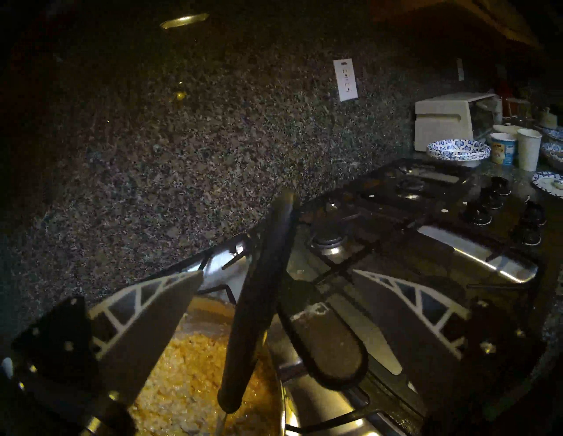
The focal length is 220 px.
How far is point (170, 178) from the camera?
45.2 centimetres

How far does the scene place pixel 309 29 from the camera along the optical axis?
476 millimetres

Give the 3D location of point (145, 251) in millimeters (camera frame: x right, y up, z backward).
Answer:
(-306, -82, -471)

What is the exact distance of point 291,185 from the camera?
0.59m

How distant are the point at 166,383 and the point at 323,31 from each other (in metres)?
0.74

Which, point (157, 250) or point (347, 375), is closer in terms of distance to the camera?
point (347, 375)

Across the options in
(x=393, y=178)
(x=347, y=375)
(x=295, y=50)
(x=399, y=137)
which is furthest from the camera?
(x=399, y=137)

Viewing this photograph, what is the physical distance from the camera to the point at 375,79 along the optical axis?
61.0 centimetres

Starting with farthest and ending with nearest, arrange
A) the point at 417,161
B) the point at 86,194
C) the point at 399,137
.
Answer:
the point at 399,137 > the point at 417,161 > the point at 86,194

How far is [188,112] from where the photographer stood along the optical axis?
428 mm

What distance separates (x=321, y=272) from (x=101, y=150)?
474 millimetres

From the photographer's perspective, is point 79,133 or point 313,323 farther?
point 79,133

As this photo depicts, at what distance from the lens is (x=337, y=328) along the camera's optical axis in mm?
127

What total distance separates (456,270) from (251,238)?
14.84 inches

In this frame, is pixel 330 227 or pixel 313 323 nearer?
pixel 313 323

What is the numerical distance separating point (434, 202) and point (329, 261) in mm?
288

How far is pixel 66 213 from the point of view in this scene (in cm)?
37.0

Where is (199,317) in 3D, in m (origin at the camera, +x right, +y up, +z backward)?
(-0.076, -0.098, -0.198)

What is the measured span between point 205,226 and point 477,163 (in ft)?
2.40

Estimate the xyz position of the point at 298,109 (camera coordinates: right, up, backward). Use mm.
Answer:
(53, 273, -535)

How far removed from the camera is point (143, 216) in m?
0.45

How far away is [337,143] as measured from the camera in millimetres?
618

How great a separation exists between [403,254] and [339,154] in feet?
1.28
